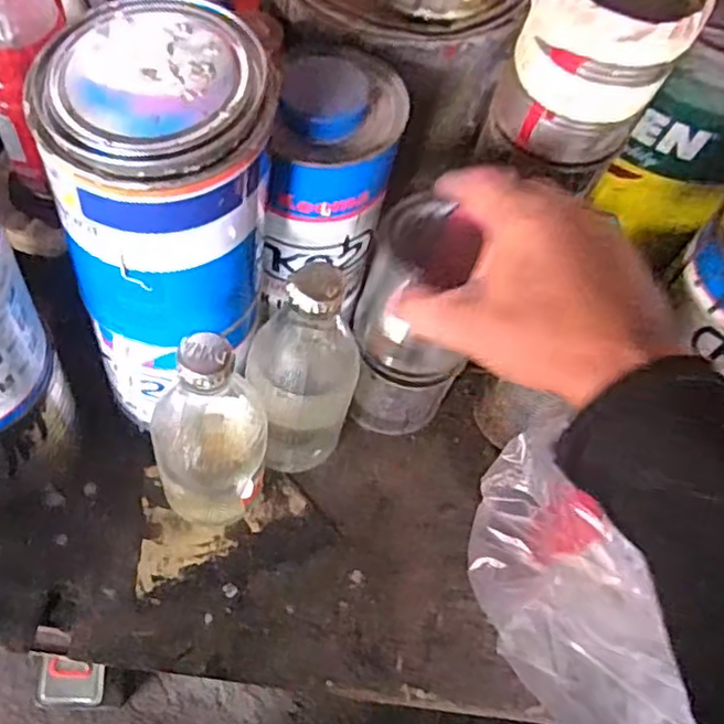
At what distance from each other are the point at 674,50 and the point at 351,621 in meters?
0.340

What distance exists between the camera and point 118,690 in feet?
3.893

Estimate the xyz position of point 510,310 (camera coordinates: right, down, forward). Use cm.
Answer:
(6.2, -2.0, 34.2)

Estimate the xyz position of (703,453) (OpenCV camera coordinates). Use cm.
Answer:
(13.4, 4.1, 31.8)

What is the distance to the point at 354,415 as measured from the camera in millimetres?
517

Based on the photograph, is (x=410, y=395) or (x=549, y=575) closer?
(x=549, y=575)

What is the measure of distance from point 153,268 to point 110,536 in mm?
216

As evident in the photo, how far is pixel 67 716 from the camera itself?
111.8cm

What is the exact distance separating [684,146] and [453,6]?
162 mm

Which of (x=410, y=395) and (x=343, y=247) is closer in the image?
(x=343, y=247)

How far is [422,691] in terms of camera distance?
423mm

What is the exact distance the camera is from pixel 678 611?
0.307 meters

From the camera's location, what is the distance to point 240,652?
41.4cm

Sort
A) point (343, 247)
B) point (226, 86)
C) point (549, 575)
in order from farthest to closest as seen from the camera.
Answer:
point (343, 247), point (549, 575), point (226, 86)

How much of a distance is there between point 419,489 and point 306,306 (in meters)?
0.193

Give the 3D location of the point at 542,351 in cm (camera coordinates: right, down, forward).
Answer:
(7.4, -0.1, 33.3)

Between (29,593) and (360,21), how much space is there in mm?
388

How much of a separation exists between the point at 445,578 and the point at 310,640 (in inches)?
3.93

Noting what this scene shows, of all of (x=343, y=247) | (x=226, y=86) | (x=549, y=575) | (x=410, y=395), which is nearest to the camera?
(x=226, y=86)

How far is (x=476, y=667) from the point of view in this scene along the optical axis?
1.443 feet

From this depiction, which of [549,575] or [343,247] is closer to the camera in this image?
[549,575]

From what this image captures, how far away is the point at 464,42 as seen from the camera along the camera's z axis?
0.415 m

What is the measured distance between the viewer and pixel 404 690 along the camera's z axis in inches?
16.63
